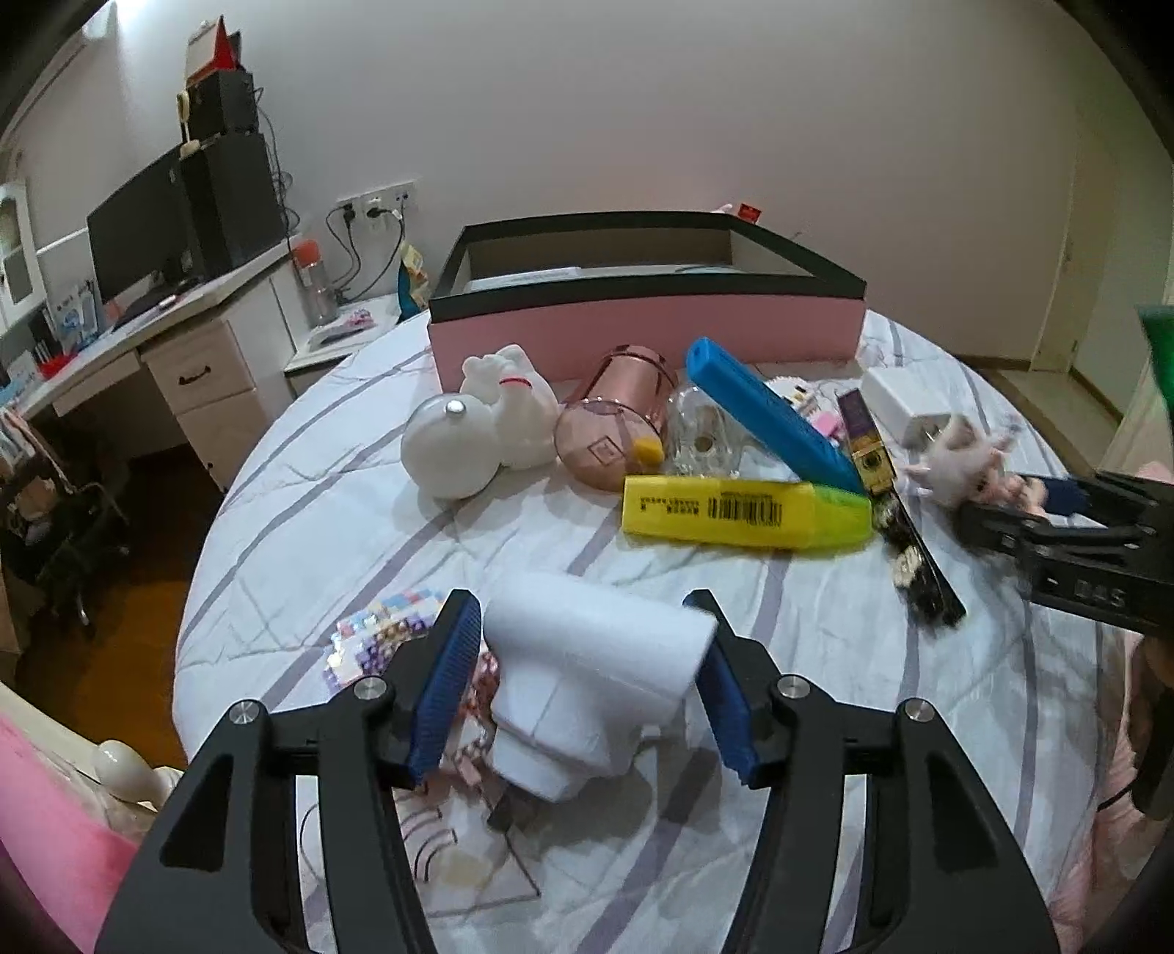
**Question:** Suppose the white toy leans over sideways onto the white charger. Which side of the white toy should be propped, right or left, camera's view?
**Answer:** Right

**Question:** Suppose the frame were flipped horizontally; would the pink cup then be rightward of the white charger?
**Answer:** Yes

